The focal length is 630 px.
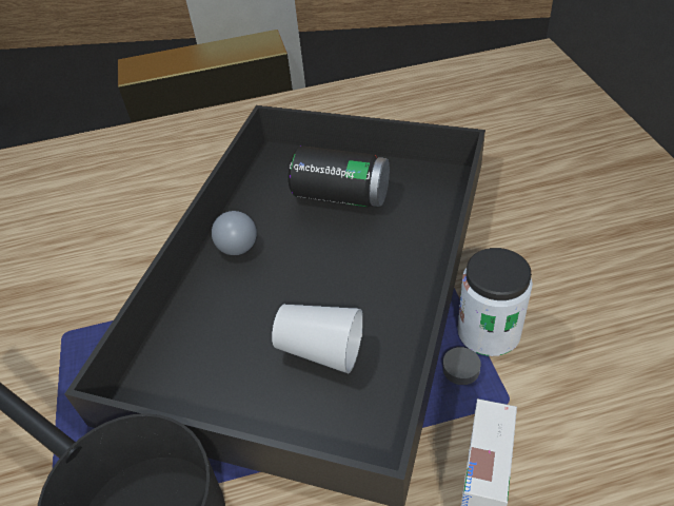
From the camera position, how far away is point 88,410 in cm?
74.7

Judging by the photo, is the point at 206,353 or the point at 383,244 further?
the point at 383,244

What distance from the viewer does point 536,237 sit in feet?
3.12

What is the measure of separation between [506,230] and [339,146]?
0.34 meters

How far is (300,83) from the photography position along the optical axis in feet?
9.41

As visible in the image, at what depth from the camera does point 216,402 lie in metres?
0.79

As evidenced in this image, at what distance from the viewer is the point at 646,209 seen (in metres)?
0.97

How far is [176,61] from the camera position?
2313 millimetres

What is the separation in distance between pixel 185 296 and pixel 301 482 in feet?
1.09

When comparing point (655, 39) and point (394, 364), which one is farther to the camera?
point (655, 39)

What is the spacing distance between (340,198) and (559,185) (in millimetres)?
358

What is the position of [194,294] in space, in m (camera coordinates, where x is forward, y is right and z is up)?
(0.920, -0.207, -0.060)

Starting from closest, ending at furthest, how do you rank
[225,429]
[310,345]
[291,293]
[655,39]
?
1. [225,429]
2. [310,345]
3. [291,293]
4. [655,39]

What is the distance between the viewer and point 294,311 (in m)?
0.79

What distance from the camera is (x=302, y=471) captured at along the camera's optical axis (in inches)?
27.25

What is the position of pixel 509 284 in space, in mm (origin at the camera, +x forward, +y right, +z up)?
(731, 198, -36)

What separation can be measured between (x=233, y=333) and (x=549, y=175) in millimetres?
575
